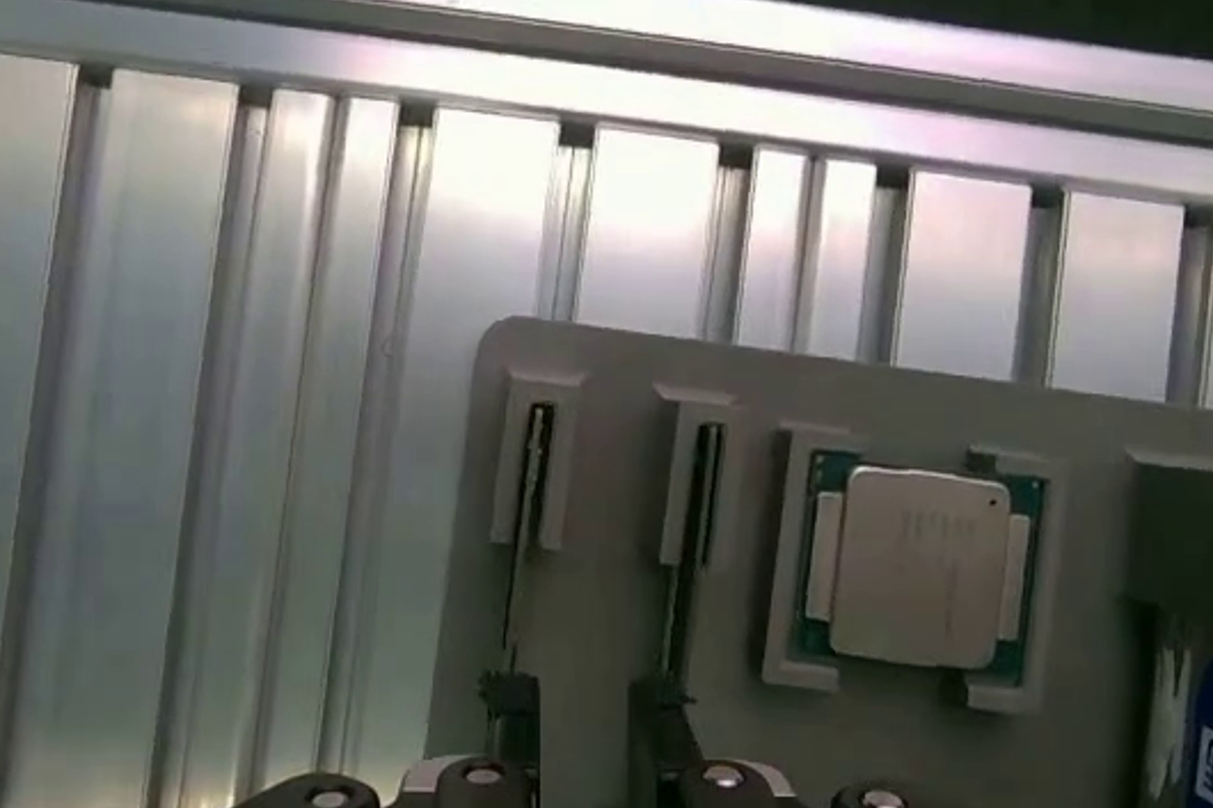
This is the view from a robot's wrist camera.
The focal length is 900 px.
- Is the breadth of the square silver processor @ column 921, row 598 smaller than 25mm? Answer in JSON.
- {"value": false}
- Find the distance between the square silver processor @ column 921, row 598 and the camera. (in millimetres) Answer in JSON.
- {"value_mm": 200}
